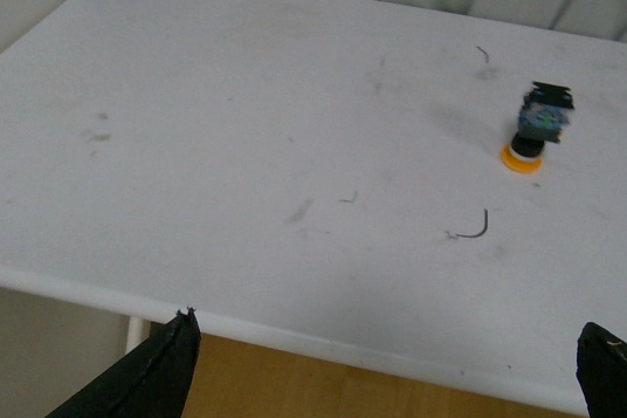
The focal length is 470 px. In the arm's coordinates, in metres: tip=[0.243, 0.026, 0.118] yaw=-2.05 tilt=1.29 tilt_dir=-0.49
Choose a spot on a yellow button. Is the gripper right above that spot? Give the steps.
Yellow button: pixel (534, 131)
Going straight down, the gripper lands: below the picture
Error right in the picture ≈ 0.168 m
Error up in the picture ≈ 0.278 m
Picture right, in the arm's axes = (cos(yaw), sin(yaw)) = (cos(-2.05), sin(-2.05)) = (-0.461, -0.887)
Picture up, in the arm's axes = (-sin(yaw), cos(yaw)) = (0.887, -0.461)
Move = error right · picture right + error up · picture up = 0.168 · (-0.461, -0.887) + 0.278 · (0.887, -0.461) = (0.169, -0.277) m
Target = tip + move = (0.243, 0.026) + (0.169, -0.277) = (0.412, -0.251) m
Distance to move = √(0.169² + (-0.277)²) = 0.324 m
Lined up (within 0.02 m)? 0.324 ≥ 0.02, so no
